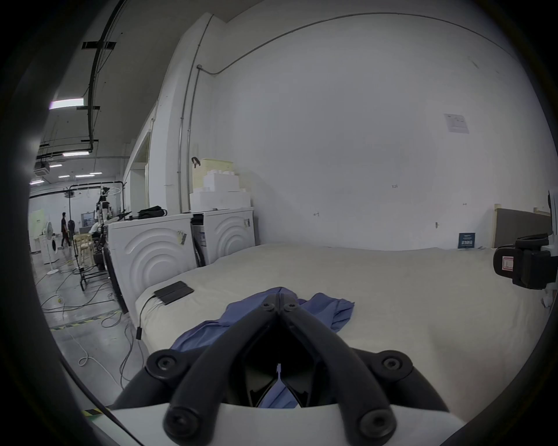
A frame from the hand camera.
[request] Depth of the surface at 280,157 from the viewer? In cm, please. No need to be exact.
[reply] ~146 centimetres
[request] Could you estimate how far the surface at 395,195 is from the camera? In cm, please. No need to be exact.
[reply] ~100 centimetres
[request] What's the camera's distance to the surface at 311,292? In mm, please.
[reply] ~595 millimetres
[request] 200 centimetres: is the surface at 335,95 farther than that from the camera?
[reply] no
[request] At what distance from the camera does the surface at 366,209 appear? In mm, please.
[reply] ~1129 millimetres
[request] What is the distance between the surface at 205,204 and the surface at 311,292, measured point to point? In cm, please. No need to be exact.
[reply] ~96 centimetres
